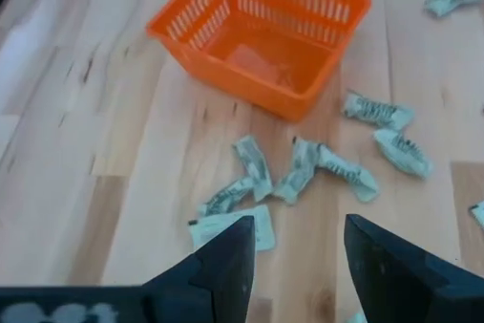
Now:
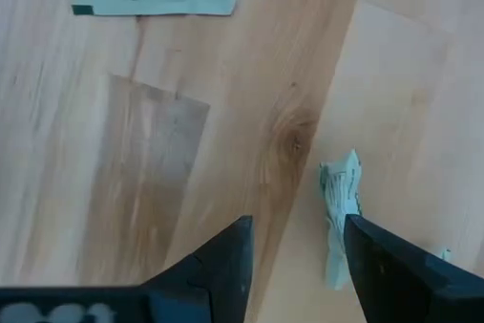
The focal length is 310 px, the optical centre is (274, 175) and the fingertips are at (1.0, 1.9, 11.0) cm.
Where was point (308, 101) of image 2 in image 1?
[327, 284]
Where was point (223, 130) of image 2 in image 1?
[282, 312]
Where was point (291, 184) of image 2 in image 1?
out of view
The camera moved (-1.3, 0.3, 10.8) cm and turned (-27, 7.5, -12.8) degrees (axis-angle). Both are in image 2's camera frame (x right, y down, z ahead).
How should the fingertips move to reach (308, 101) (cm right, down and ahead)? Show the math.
Match in image 1: (327, 284)
Lens distortion: small
With the camera's turn undone = (327, 284) rotated by (27, -7.5, 12.8) degrees = (276, 138)
Parallax in y = 138 - 101 = 37 px
Pixels from centre = 138 - 175 = -37 px
Depth = (focal length * move down - pixels from centre * move ahead) / parallax = (310 * 0.3 - (-37) * 10.8) / 37 = (93 - (-399.6)) / 37 = 492.6 / 37 = 13.3 cm
Right of the camera = (x - centre x) * depth / focal length = (308 - 274) * 13.3 / 310 = 1.5 cm
Down from the camera = (y - centre y) * depth / focal length = (101 - 175) * 13.3 / 310 = -3.2 cm
Offset = (right, down, depth) - fingertips = (1.5, -3.2, 13.3) - (1.0, 1.9, 11.0) = (0.5, -5.1, 2.3) cm
Between the fingers? no
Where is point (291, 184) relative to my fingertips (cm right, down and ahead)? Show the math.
Match in image 1: out of view, so can't triangulate
Depth by eye: about 12.9 cm
Right of the camera = (x - centre x) * depth / focal length = (291 - 274) * 12.9 / 310 = 0.7 cm
Down from the camera = (y - centre y) * depth / focal length = (184 - 175) * 12.9 / 310 = 0.4 cm
Offset = (right, down, depth) - fingertips = (0.7, 0.4, 12.9) - (1.0, 1.9, 11.0) = (-0.3, -1.5, 1.9) cm
Between the fingers? no
